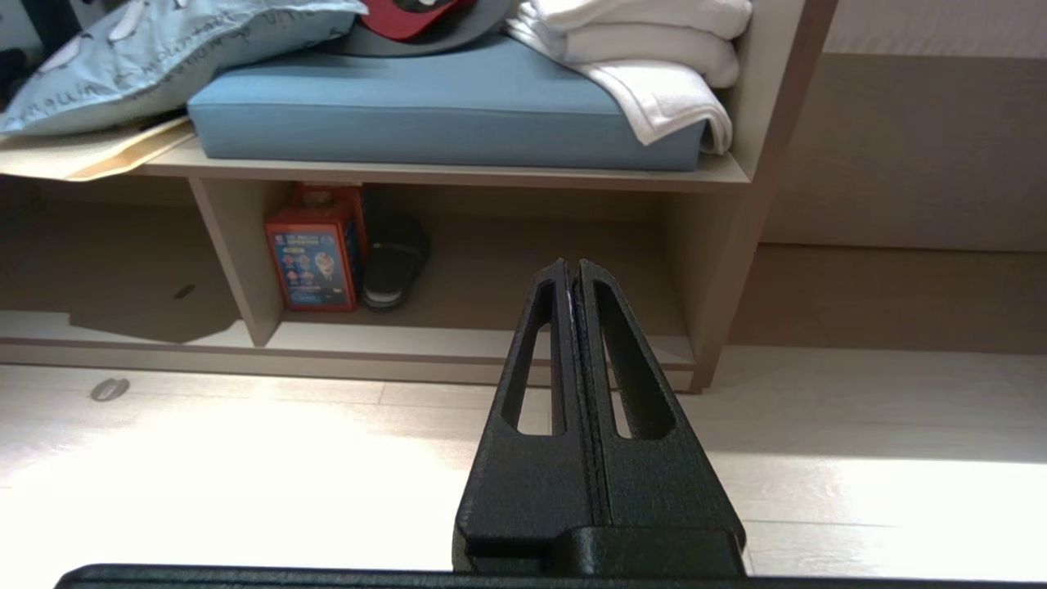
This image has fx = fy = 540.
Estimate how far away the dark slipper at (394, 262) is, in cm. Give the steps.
True size ≈ 10.8 cm
Endpoints: (368, 260), (423, 265)
Apparent size = √((423 - 368)² + (265 - 260)²) = 55 px
Distance = focal length × true size / apparent size = 540 × 10.8 / 55 = 106.0 cm
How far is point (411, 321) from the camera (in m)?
1.014
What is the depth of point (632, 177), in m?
0.738
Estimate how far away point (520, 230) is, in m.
1.278
